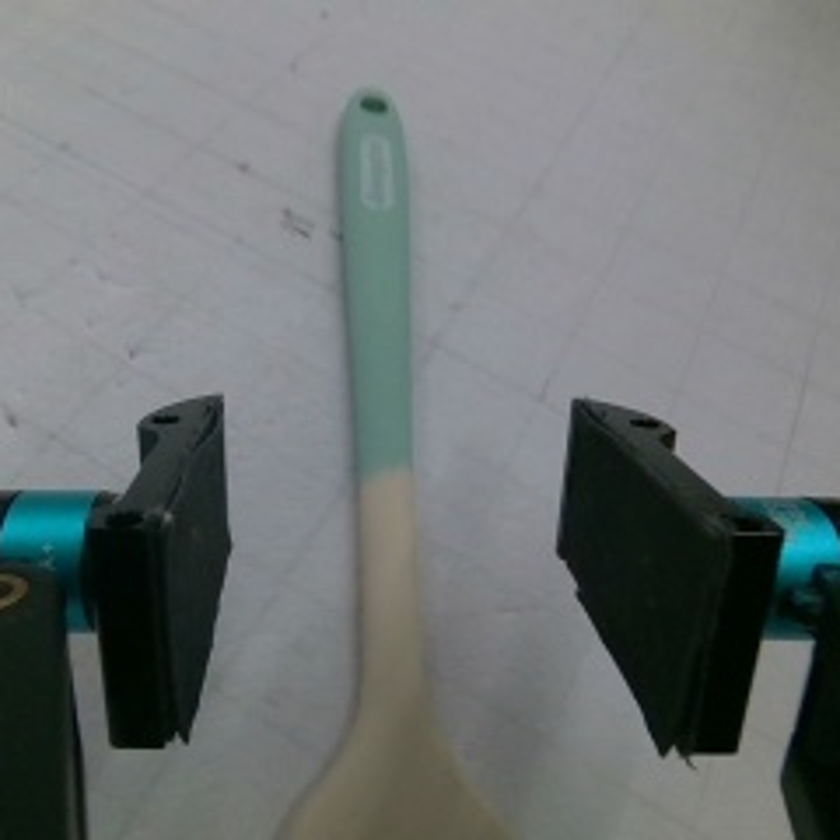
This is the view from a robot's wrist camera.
The width across the teal handle works out to 13 mm.
